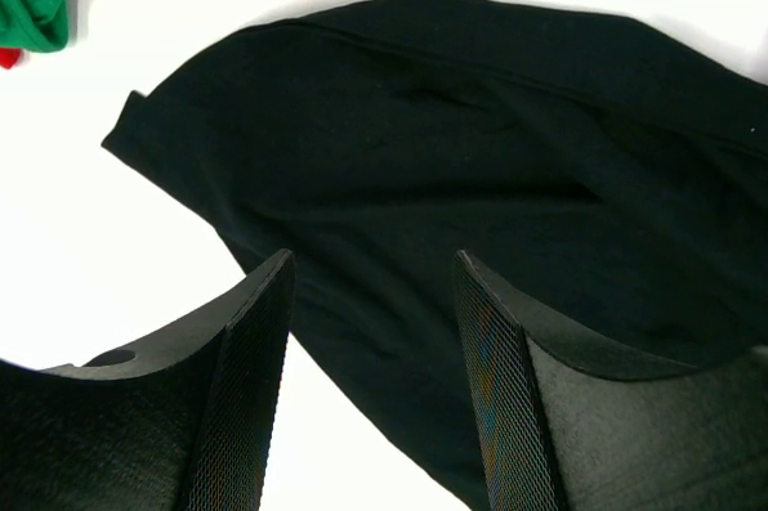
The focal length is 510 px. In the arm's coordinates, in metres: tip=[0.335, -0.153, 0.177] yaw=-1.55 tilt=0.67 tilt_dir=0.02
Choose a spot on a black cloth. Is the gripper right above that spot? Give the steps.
Black cloth: pixel (380, 137)
Going straight down, the gripper lands at: (376, 182)
Offset right in the image ≈ 0.003 m
Offset up in the image ≈ 0.027 m
Image right, in the arm's axes = (cos(yaw), sin(yaw)) = (cos(-1.55), sin(-1.55)) = (0.021, -1.000)
Image up, in the arm's axes = (-sin(yaw), cos(yaw)) = (1.000, 0.021)
Move = offset right * image right + offset up * image up = 0.003 * (0.021, -1.000) + 0.027 * (1.000, 0.021) = (0.027, -0.002) m
New position = tip + move = (0.335, -0.153) + (0.027, -0.002) = (0.362, -0.155) m
Length of the move = sqrt(0.027^2 + (-0.002)^2) = 0.027 m
Lined up (within 0.02 m)? 0.027 >= 0.02, so no
